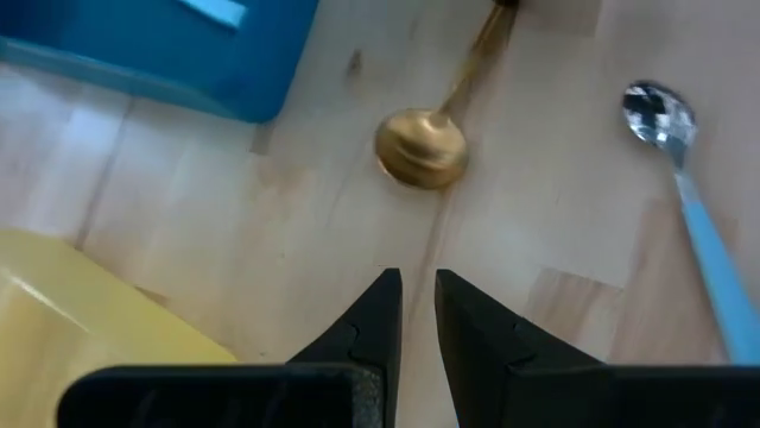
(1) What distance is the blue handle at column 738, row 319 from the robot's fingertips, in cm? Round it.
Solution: Around 17 centimeters to the blue handle at column 738, row 319.
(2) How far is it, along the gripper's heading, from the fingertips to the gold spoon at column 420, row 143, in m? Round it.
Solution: I'd say 0.12 meters.
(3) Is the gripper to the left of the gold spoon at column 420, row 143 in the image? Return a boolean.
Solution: true
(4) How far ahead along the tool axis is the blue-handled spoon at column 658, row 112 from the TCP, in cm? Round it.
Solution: About 11 centimeters, forward only.
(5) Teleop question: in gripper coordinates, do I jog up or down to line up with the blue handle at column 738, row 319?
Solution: To aim directly at the blue handle at column 738, row 319, the end effector must shift, in its own frame, down.
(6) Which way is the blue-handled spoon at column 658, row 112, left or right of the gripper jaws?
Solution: The blue-handled spoon at column 658, row 112? right.
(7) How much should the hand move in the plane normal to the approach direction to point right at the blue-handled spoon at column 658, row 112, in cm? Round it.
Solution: You'd move 13 centimeters to the right and 4 centimeters up.
